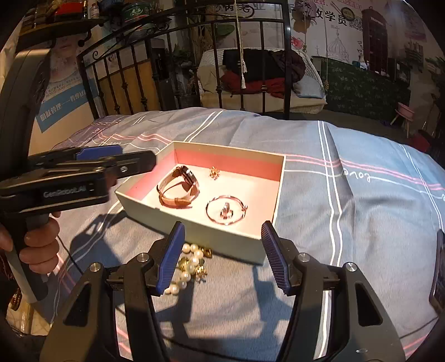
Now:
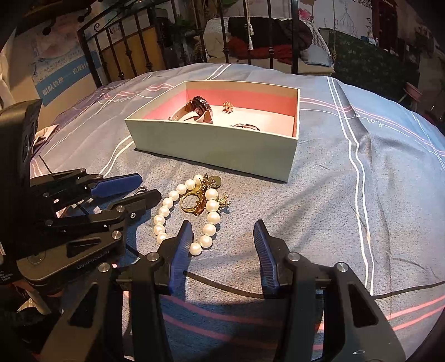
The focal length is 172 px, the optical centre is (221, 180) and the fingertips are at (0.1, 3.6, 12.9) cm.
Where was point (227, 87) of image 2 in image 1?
[215, 151]
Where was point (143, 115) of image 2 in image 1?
[133, 183]
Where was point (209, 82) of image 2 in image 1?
[197, 144]
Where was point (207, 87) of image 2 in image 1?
[195, 150]
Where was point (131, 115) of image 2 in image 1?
[121, 186]
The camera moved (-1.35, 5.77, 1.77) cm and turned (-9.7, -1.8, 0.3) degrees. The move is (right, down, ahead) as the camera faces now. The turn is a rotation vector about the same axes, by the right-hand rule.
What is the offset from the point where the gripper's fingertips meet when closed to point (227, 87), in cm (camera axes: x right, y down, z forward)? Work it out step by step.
In image 1: (215, 151)
Lens distortion: too large to triangulate
Depth by eye ≈ 25.0 cm
Right of the camera ≈ 1.0 cm
Down from the camera ≈ -15.1 cm
From the fingertips = (right, down, depth) − fingertips = (1.0, -15.1, 25.0) − (0.1, 3.6, 12.9) = (0.9, -18.7, 12.1) cm
If I closed now, would that point be between the fingertips? no
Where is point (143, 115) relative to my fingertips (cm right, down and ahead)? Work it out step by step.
In image 1: (133, 183)
Lens distortion: too large to triangulate
Depth by eye ≈ 20.9 cm
Right of the camera ≈ -10.8 cm
Down from the camera ≈ -8.9 cm
From the fingertips = (right, down, depth) − fingertips = (-10.8, -8.9, 20.9) − (0.1, 3.6, 12.9) = (-10.9, -12.5, 8.0) cm
If I closed now, would that point be between the fingertips? no
